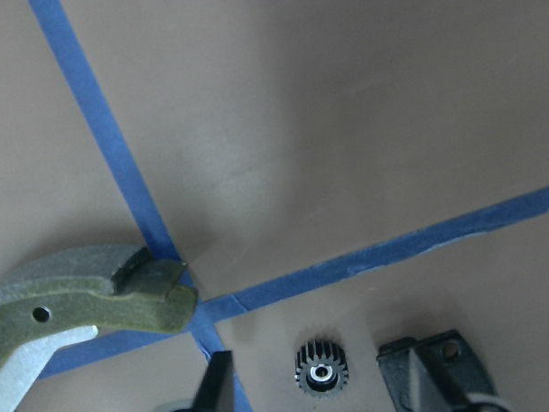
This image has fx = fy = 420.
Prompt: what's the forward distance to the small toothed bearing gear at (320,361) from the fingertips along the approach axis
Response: around 0.4 in

